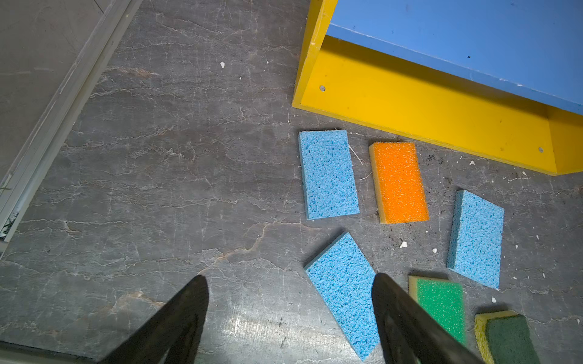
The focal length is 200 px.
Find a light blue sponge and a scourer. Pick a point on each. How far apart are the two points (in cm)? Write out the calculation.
Light blue sponge: at (478, 217), depth ≈ 31.9 cm
Scourer: at (399, 191), depth ≈ 30.0 cm
Gap in the image plane ≈ 14.0 cm
Depth gap = 31.9 − 30.0 = 1.9 cm
Total distance = √(gap in the image plane² + depth gap²) = √(14.0² + 1.9²) = 14.1 cm
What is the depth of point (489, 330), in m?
0.28
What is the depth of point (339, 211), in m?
0.28
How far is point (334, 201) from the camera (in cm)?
28.7
